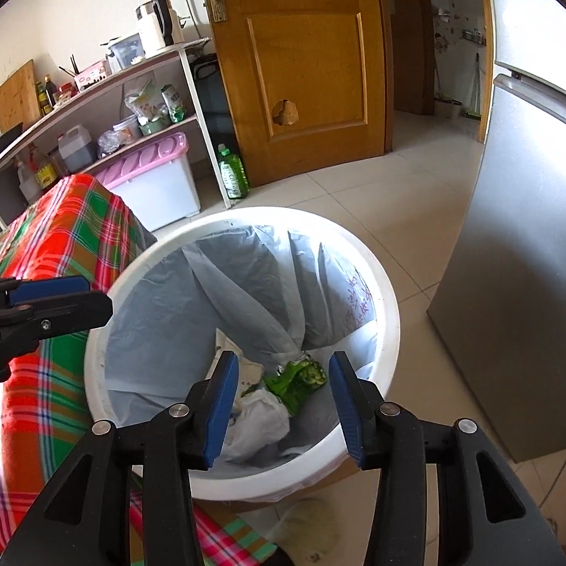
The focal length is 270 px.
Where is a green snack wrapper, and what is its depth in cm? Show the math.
Position in the image: (297, 383)
Endpoints: (277, 397), (319, 363)
Span in pixels = sqrt((319 - 277)**2 + (397 - 363)**2) = 54 px
True span ~ 6.1 cm
Depth = focal length * true span / span in pixels = 270 * 6.1 / 54 = 30.5 cm
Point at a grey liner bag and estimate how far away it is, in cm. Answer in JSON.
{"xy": [240, 279], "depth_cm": 29.8}
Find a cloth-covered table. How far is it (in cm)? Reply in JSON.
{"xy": [66, 227], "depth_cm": 25.6}
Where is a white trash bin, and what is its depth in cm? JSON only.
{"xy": [388, 314], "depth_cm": 15.6}
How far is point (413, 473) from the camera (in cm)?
4.8
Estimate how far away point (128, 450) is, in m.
0.061
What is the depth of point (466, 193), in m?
1.022
